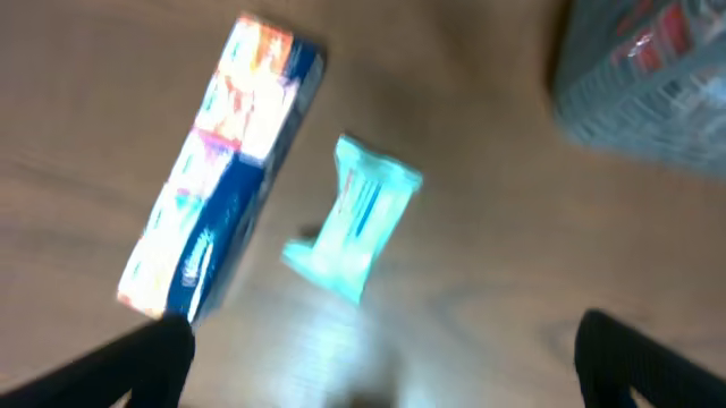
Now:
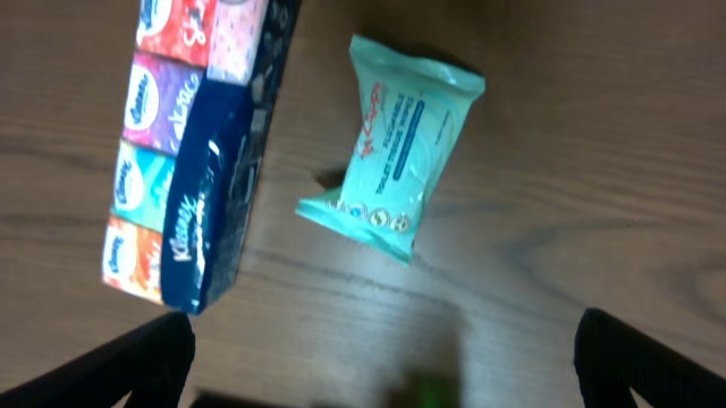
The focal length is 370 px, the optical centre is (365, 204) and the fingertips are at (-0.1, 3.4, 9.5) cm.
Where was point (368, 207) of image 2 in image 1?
[334, 255]
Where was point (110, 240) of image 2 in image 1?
[133, 264]
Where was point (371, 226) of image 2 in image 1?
[335, 270]
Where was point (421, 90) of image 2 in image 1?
[380, 178]
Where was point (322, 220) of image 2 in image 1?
[300, 261]
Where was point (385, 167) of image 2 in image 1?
[349, 227]
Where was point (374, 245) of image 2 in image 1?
[335, 286]
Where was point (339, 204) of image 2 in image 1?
[314, 250]
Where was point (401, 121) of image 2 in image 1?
[365, 197]
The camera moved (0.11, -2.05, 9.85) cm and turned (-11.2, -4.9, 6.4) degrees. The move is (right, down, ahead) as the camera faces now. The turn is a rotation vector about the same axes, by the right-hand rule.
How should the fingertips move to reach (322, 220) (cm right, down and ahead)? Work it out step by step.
Same point in image 1: (300, 261)
Lens distortion: small
Corrected for the turn = (300, 261) rotated by (11.2, 4.9, -6.4) degrees = (335, 193)
Disparity in y = 193 − 220 = -27 px
Pixels from centre = 193 − 204 = -11 px
Depth = (focal length × move down − pixels from centre × move ahead) / disparity = (370 × (-2.05) − (-11) × 9.85) / (-27) = (-758.5 − (-108.35)) / (-27) = -650.15 / (-27) = 24.1 cm
Right of the camera = (x − centre x) × depth / focal length = (322 − 365) × 24.1 / 370 = -2.8 cm
Down from the camera = (y − centre y) × depth / focal length = (220 − 204) × 24.1 / 370 = 1.0 cm
Offset = (right, down, depth) − fingertips = (-2.8, 1.0, 24.1) − (-0.1, 3.4, 9.5) = (-2.7, -2.4, 14.6) cm
Between the fingers? no
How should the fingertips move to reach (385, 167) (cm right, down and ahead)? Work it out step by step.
Same point in image 1: (349, 227)
Lens distortion: small, but the parallax is too slight for a reliable depth
Depth ≈ 22.5 cm
Right of the camera = (x − centre x) × depth / focal length = (385 − 365) × 22.5 / 370 = 1.2 cm
Down from the camera = (y − centre y) × depth / focal length = (167 − 204) × 22.5 / 370 = -2.2 cm
Offset = (right, down, depth) − fingertips = (1.2, -2.2, 22.5) − (-0.1, 3.4, 9.5) = (1.3, -5.6, 13.0) cm
Between the fingers? no
